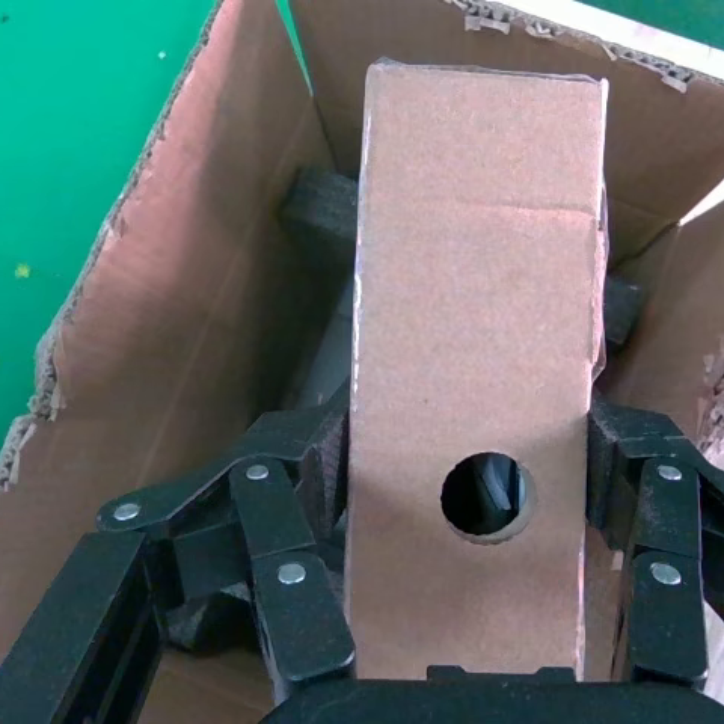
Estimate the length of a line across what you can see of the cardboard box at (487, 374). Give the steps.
Actual span ≈ 5.0 cm
Edge pixels: (352, 369), (592, 379)
Span in pixels = sqrt((592 - 352)^2 + (379 - 369)^2) = 240 px
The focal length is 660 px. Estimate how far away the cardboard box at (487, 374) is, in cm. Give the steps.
Depth = focal length * actual span / span in pixels = 660 * 5.0 / 240 = 13.8 cm
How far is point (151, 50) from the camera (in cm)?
51.4
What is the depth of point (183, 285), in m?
0.376
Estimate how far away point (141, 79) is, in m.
0.513
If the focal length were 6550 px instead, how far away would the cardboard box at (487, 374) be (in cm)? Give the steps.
Depth = focal length * actual span / span in pixels = 6550 * 5.0 / 240 = 136.5 cm
